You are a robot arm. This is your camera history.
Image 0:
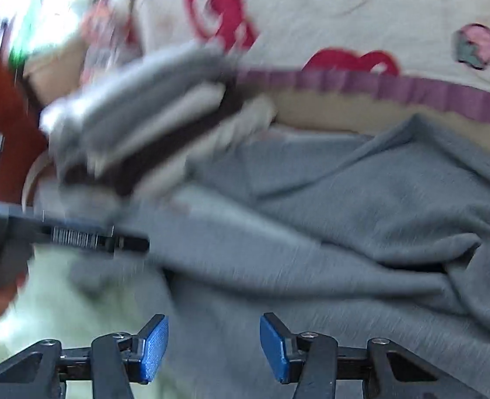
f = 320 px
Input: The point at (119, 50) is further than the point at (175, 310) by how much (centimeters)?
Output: Around 54.7 cm
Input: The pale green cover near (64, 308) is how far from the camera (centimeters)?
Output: Around 39.3 cm
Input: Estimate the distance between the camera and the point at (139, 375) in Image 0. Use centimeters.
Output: Around 8.4 cm
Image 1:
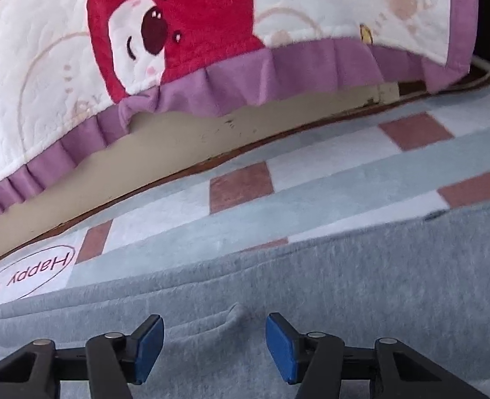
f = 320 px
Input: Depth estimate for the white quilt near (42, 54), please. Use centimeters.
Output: Around 29.5 cm
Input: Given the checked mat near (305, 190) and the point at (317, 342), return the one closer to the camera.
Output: The point at (317, 342)
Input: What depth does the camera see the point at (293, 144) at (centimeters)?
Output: Around 36.5 cm
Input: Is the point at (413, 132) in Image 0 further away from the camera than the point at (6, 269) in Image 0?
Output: Yes
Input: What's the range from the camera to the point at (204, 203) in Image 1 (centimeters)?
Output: Around 33.8 cm
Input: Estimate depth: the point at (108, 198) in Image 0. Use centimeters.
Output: Around 62.1 cm
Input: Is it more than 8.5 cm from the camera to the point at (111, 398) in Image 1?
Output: No
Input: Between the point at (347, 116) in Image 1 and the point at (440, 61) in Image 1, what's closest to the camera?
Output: The point at (440, 61) in Image 1
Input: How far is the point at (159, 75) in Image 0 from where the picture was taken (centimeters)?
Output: Around 53.2 cm
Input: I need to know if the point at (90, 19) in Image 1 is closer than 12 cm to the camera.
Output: No
